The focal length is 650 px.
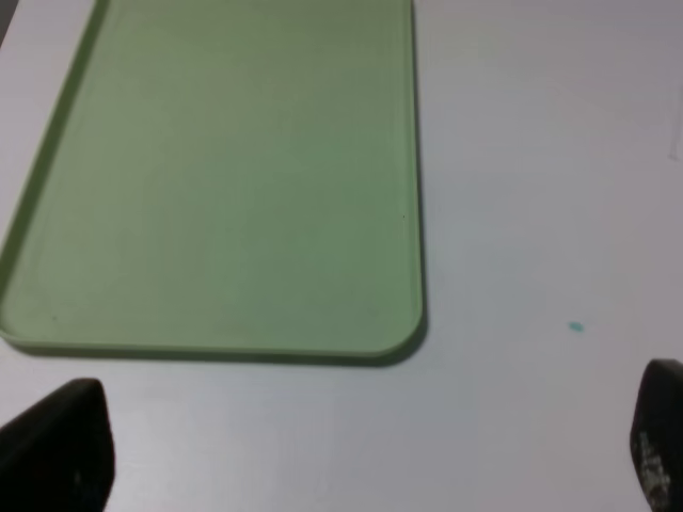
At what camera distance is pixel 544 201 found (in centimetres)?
46.2

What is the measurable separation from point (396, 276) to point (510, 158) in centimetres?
14.0

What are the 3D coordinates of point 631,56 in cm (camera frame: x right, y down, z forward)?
(24.5, -16.6, 55.4)

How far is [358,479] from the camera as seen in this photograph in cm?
34.9

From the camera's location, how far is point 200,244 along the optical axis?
0.431 meters

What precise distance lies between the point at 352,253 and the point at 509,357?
0.390 ft

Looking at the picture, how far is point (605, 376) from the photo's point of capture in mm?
386

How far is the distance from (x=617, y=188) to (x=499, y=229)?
3.82 inches

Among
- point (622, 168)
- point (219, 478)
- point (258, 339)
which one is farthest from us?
point (622, 168)

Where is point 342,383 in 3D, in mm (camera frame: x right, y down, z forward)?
(1, 76, 380)

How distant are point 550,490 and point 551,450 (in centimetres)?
2.2

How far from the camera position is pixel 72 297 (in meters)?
0.406

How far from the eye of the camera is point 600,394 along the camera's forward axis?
380 millimetres

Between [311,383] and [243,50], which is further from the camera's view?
[243,50]

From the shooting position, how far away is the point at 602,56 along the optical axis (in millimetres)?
553

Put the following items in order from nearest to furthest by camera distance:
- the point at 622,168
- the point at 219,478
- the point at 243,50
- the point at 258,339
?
the point at 219,478
the point at 258,339
the point at 622,168
the point at 243,50

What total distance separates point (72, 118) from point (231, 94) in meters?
0.120

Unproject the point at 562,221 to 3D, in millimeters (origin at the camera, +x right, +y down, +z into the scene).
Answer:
(154, -22, 451)

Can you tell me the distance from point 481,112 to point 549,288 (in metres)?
0.163

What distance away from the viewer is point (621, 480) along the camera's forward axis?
1.156ft

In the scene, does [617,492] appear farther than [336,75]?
No

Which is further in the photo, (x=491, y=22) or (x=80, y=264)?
(x=491, y=22)

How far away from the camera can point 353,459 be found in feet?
1.164
